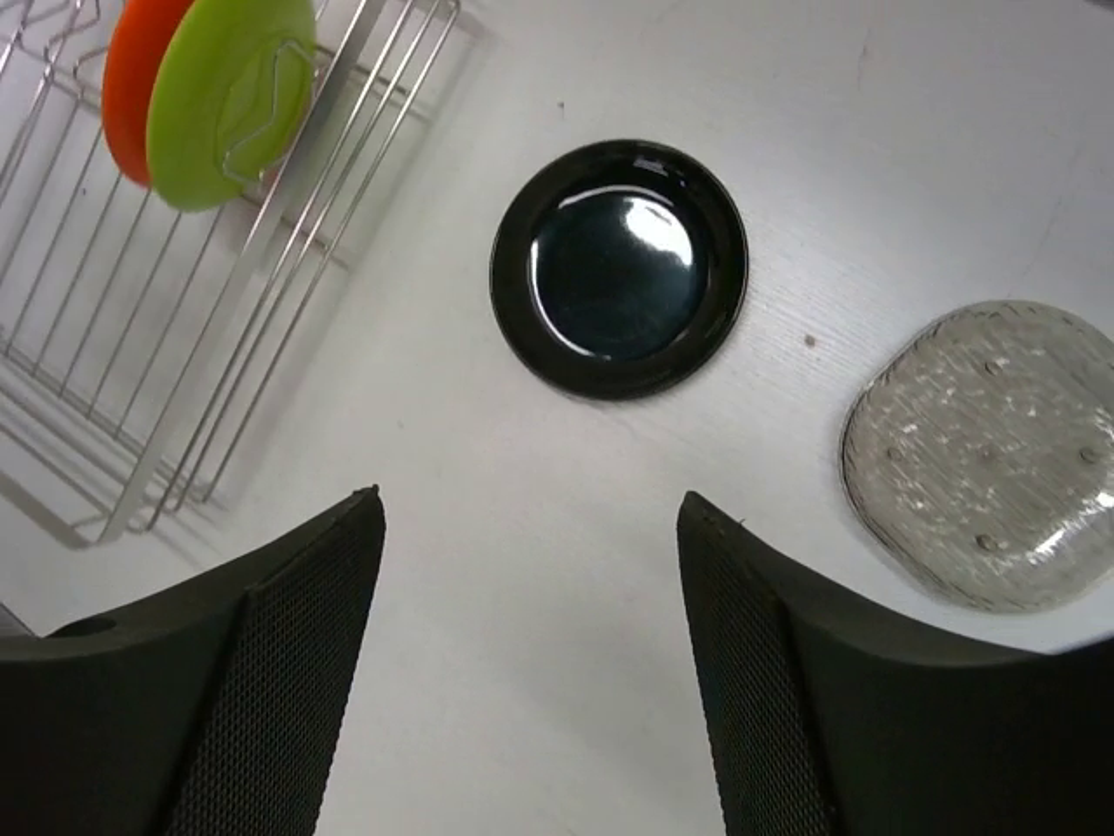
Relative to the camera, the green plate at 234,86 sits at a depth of 0.357 meters.
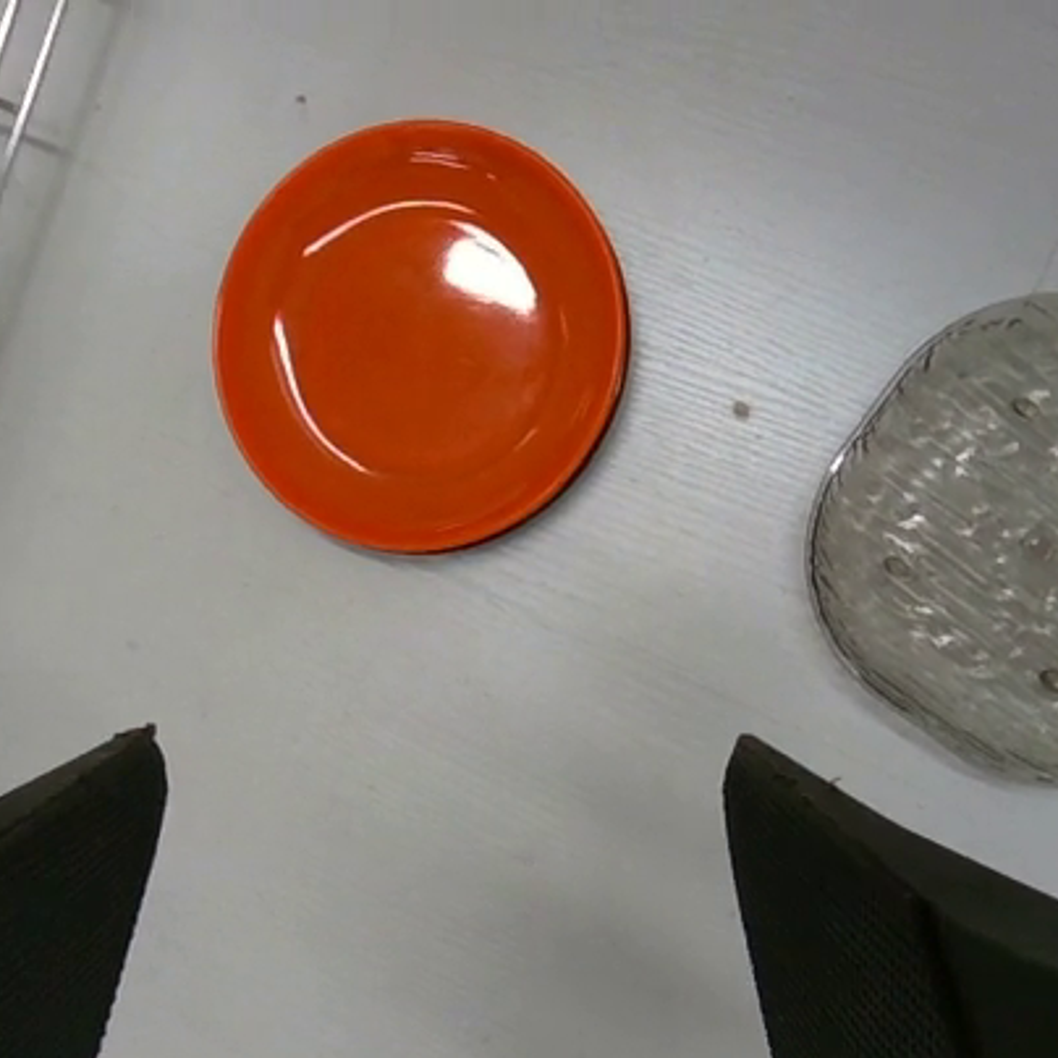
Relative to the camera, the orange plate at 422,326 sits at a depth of 0.377 meters.
